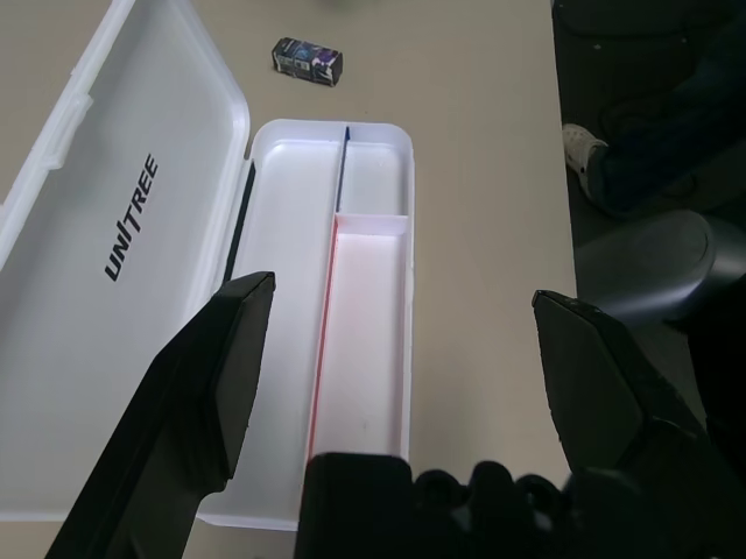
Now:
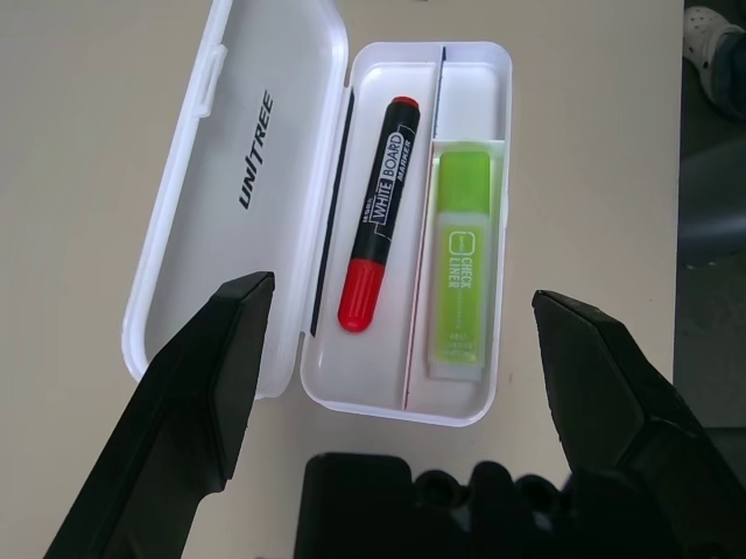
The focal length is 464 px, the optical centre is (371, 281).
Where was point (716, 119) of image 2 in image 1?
[596, 215]
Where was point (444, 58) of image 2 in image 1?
[348, 138]
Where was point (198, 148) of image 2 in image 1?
[49, 206]
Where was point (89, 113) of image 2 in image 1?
out of view
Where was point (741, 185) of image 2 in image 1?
[626, 268]
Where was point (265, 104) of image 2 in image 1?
[147, 168]
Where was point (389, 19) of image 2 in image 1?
[295, 100]
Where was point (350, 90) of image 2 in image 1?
[250, 162]
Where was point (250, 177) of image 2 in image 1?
[121, 245]
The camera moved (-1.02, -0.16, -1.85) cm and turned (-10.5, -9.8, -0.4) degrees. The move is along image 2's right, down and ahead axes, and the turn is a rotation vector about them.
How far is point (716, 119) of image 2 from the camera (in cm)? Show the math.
Match in image 1: (596, 215)
Lens distortion: small
With the camera's turn undone = (596, 215) rotated by (10.5, 9.8, 0.4) degrees = (719, 114)
Shift in y = 114 − 119 = -5 px, too small to triangulate
Estimated depth ≈ 100.8 cm
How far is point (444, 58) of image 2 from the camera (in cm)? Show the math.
Match in image 1: (348, 138)
Lens distortion: small
With the camera's turn undone = (348, 138) rotated by (10.5, 9.8, 0.4) degrees = (431, 37)
Shift in y = 37 − 58 = -21 px
Pixels from centre = 37 − 281 = -244 px
Depth = (focal length × move down − pixels from centre × move ahead) ÷ shift = (464 × (-0.16) − (-244) × (-1.85)) ÷ (-21) = (-74.24 − 451.4) ÷ (-21) = -525.64 ÷ (-21) = 25.0 cm
